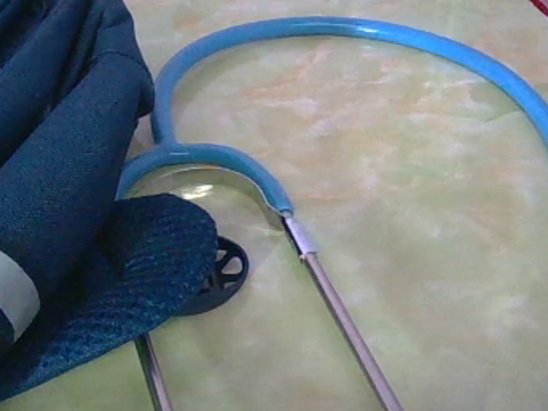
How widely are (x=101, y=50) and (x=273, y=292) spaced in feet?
0.322

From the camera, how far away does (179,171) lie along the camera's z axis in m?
0.249

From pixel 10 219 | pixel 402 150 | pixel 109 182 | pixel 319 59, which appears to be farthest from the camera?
pixel 319 59

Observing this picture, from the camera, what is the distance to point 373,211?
23.1 centimetres

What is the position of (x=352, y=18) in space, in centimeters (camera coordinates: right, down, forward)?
(4.1, -9.6, 32.8)

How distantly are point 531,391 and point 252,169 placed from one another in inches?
4.98

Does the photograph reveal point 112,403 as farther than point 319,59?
No

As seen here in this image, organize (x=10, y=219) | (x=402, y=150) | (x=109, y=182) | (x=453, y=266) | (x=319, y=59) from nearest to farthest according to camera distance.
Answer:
(x=10, y=219), (x=109, y=182), (x=453, y=266), (x=402, y=150), (x=319, y=59)

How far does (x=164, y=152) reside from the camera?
250mm

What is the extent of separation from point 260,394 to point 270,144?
0.385ft

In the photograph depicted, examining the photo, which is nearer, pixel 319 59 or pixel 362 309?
pixel 362 309

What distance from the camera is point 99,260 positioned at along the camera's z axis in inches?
7.17

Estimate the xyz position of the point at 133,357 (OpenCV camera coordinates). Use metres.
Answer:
(-0.043, 0.046, 0.187)

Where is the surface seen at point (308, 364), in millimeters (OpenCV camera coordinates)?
(10, 48, 183)

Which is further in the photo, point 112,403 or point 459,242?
point 459,242

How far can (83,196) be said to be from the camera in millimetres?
168

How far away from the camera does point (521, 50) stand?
1.023ft

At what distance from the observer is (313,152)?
257 millimetres

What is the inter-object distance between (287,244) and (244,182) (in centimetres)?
3.7

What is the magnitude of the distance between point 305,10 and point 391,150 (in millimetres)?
129

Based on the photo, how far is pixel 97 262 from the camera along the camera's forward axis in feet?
0.595

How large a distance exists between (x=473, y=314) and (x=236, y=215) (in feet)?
0.300

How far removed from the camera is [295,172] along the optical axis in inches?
9.76
